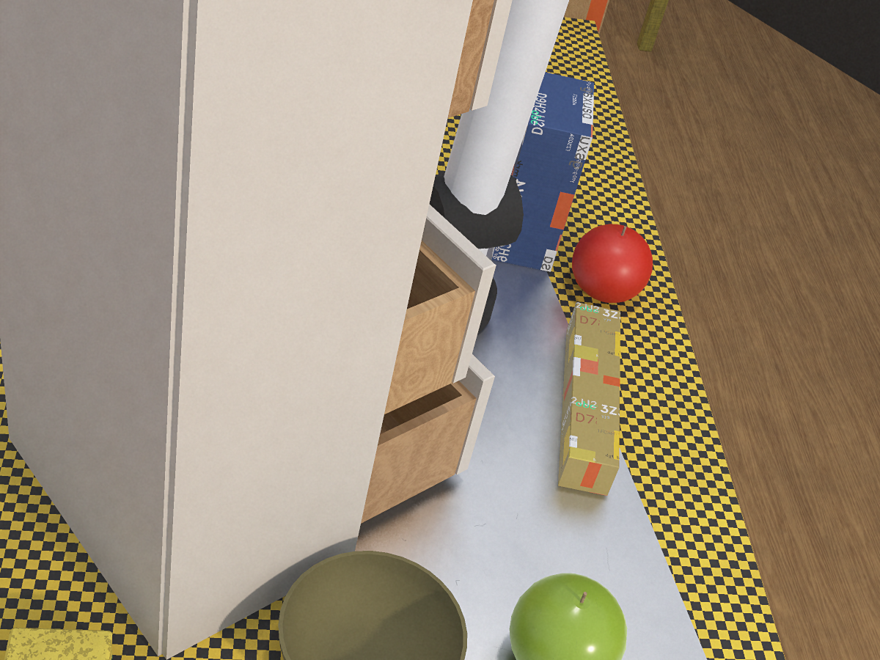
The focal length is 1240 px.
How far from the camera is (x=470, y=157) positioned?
40.61 inches

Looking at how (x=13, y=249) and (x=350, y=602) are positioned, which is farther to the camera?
(x=350, y=602)

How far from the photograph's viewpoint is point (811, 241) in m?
2.80

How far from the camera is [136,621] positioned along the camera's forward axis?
88.1 cm

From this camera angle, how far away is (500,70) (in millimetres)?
964

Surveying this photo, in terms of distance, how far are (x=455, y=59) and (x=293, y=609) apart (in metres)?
0.42

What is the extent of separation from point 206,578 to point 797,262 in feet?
7.05

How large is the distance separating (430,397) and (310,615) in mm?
201

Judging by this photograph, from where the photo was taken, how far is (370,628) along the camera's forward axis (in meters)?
0.91

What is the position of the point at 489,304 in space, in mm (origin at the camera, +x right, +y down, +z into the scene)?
(46, -23, 1151)

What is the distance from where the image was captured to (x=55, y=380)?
839 mm

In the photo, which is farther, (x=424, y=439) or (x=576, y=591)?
(x=424, y=439)

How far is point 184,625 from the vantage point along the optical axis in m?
0.85

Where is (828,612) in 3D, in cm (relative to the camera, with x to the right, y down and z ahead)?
(63.9, 46.5, 204.4)

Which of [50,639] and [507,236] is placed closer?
[50,639]

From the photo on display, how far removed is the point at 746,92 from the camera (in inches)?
127.44

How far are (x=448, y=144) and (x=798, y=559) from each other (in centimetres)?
111.9
